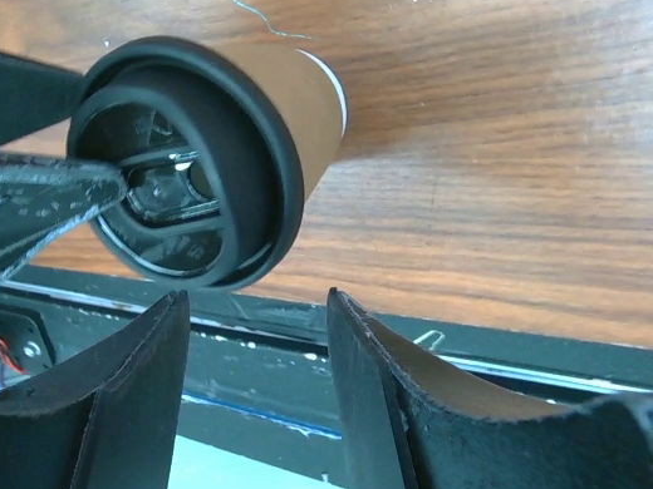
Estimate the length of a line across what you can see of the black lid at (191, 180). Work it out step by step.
Real size ≈ 8.3 cm
Opposite edges: (143, 41), (229, 287)
Apparent size = sqrt((229 - 143)^2 + (287 - 41)^2) = 261 px
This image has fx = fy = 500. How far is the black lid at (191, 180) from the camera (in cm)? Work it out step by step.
Distance from the camera = focal length * real size / apparent size = 500 * 8.3 / 261 = 15.9 cm
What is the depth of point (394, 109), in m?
0.220
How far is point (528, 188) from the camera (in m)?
0.210
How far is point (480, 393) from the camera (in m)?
0.076
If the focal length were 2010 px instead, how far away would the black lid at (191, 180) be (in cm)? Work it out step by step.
Distance from the camera = focal length * real size / apparent size = 2010 * 8.3 / 261 = 63.9 cm
